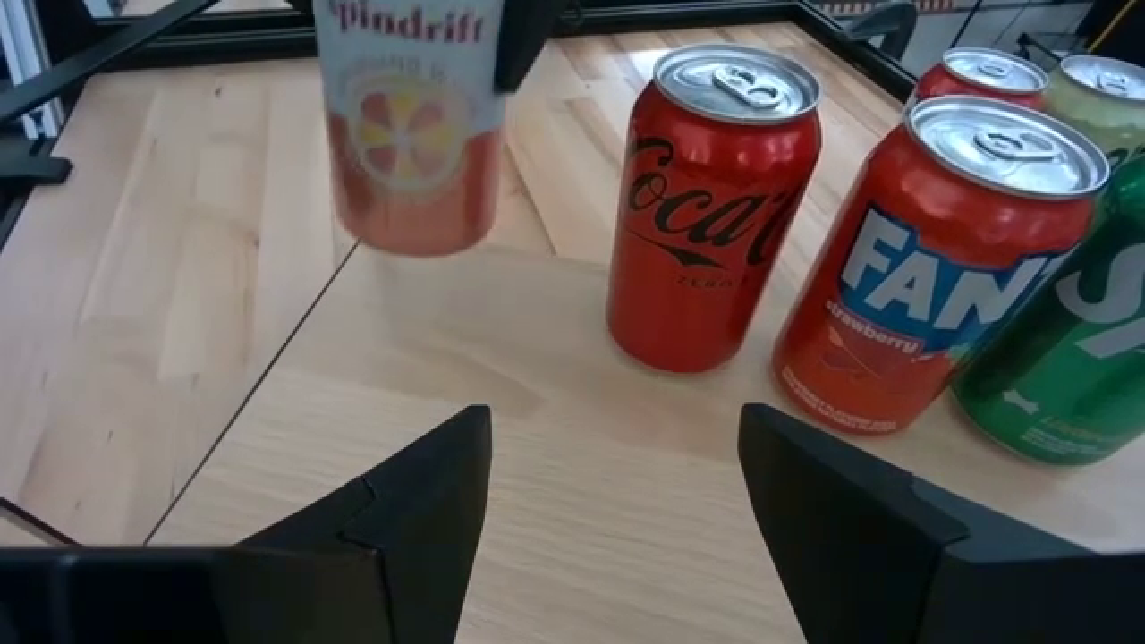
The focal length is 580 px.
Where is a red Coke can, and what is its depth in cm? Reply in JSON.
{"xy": [707, 206], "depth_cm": 19.0}
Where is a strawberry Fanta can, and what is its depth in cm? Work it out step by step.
Location: (940, 269)
Opposite edges: (850, 192), (1004, 325)
Span in pixels = sqrt((1004 - 850)^2 + (325 - 192)^2) = 203 px
Physical span: about 6.5 cm
Depth = focal length * physical span / span in pixels = 580 * 6.5 / 203 = 18.6 cm
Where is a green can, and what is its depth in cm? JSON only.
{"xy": [1074, 340], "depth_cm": 19.8}
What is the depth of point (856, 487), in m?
0.07
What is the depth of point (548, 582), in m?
0.20
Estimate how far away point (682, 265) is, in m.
0.21
